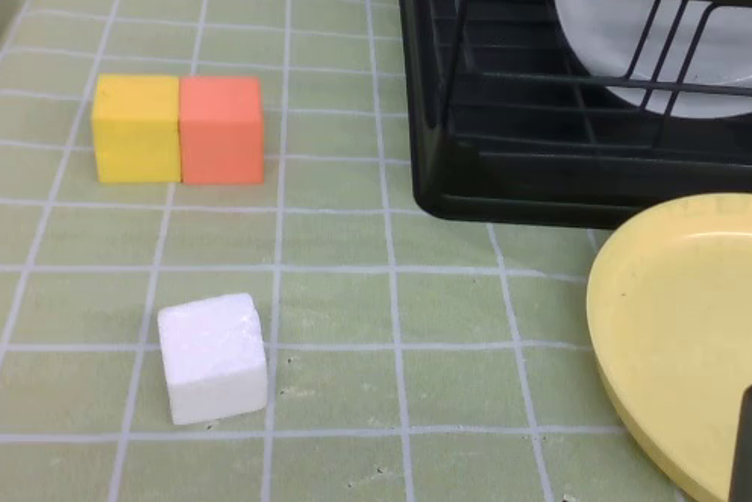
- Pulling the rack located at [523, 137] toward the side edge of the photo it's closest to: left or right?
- Right
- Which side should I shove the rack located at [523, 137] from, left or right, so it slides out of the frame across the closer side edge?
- Left
